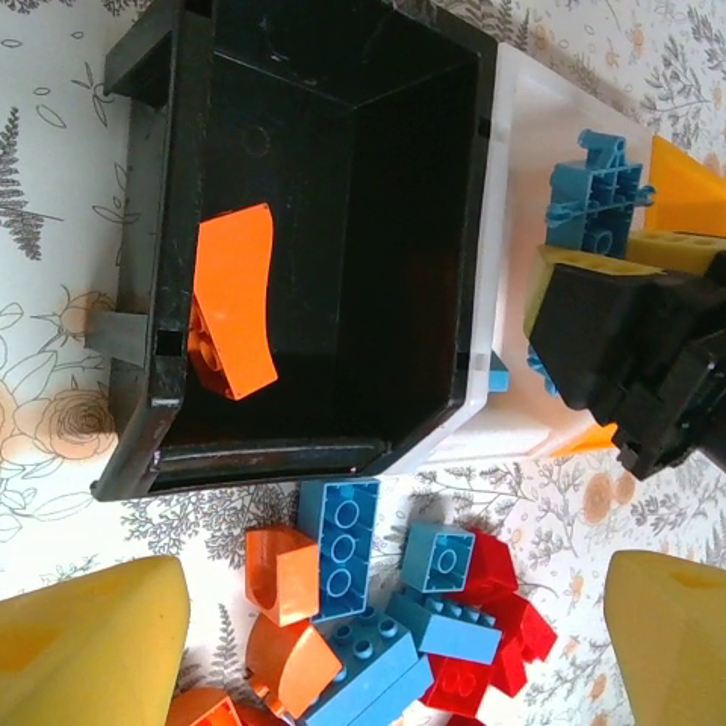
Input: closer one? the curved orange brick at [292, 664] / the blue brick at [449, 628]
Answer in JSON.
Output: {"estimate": "curved orange brick"}
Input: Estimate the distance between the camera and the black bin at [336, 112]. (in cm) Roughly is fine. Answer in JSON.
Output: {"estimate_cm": 27}
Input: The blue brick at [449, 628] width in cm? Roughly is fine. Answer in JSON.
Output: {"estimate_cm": 3}
